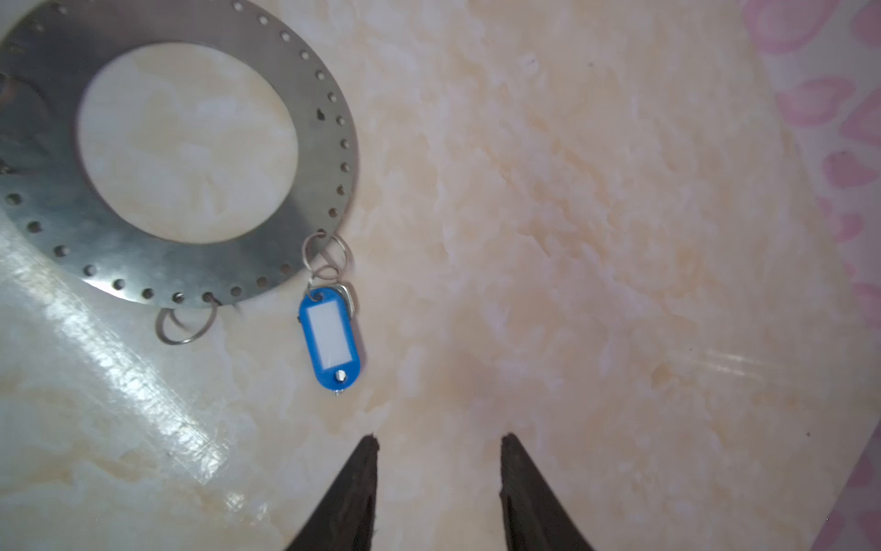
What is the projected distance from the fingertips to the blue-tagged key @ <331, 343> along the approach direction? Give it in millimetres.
61 millimetres forward.
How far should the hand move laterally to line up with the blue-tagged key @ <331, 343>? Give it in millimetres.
It comes to 54 millimetres to the left.
